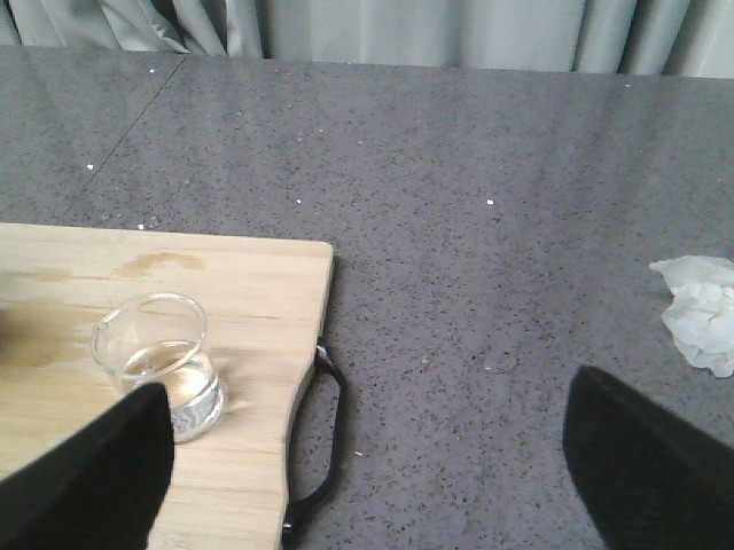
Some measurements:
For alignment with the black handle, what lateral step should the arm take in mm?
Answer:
Just about 32 mm to the left.
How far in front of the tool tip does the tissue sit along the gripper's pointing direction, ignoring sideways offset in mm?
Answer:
The tissue is 207 mm ahead.
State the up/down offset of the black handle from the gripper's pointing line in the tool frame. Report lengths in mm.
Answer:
125 mm down relative to the gripper axis.
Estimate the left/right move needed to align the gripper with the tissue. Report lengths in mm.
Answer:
Roughly 201 mm to the right.
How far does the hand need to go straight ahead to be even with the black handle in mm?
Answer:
104 mm more.
